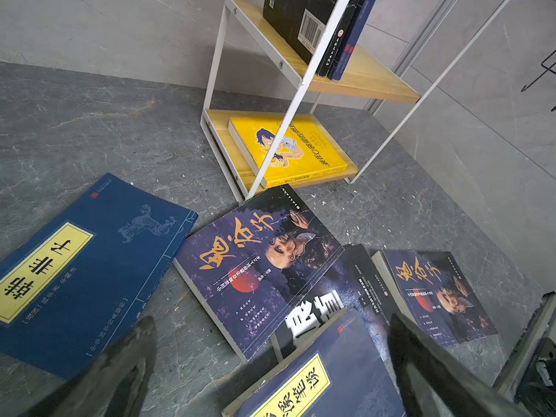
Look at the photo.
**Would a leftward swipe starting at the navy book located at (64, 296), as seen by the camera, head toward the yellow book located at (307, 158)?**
No

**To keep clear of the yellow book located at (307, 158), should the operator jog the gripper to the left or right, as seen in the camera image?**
Left

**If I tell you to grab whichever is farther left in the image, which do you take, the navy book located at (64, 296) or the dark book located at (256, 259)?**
The navy book

